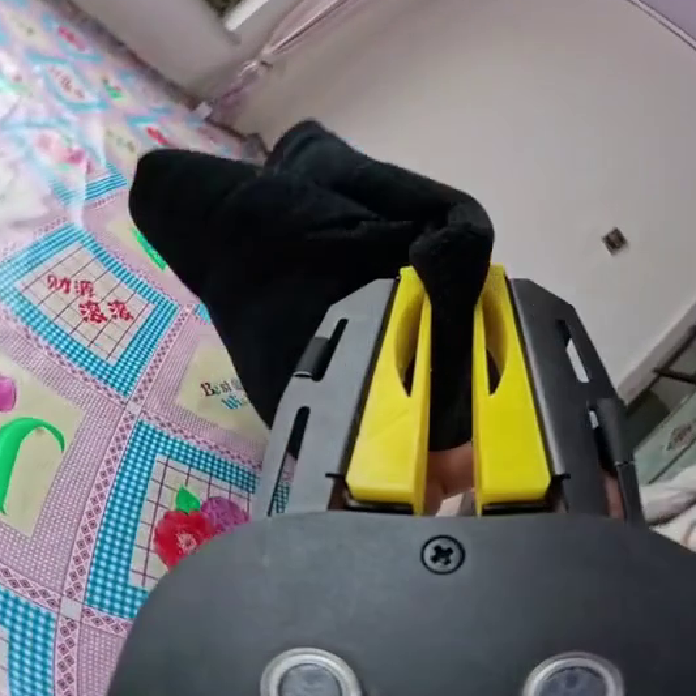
> How far back from the lens is the point at (334, 525)? In inches, please. Roughly is fine.
2
> please estimate depth for the point at (546, 543)
In inches, please. Roughly is fine.
2
> What's the camera depth reading for the point at (500, 415)? In inches, please. Roughly is fine.
3
> Find the depth of the point at (554, 560). In inches, please. Roughly is fine.
2
> depth of the point at (354, 537)
In inches, please. Roughly is fine.
2
> How distant is the point at (354, 537) from the point at (546, 543)? In inches, please. Roughly is fine.
1
